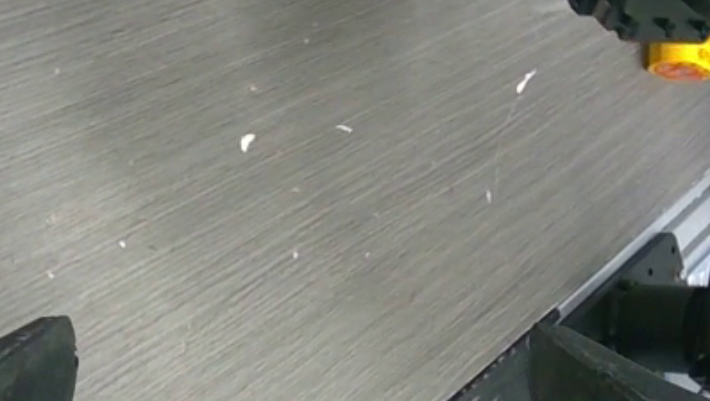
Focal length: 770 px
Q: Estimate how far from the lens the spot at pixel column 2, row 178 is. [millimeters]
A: It's roughly 306 millimeters from the lens.
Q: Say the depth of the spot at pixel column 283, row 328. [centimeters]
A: Maybe 39.2 centimeters.
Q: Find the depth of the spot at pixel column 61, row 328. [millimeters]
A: About 137 millimeters.
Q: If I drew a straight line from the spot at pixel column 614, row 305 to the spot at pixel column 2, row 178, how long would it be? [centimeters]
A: Straight line: 43.0 centimeters.
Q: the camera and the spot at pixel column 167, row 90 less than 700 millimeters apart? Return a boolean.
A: True
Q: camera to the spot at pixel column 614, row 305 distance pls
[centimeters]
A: It's about 56.8 centimeters away.
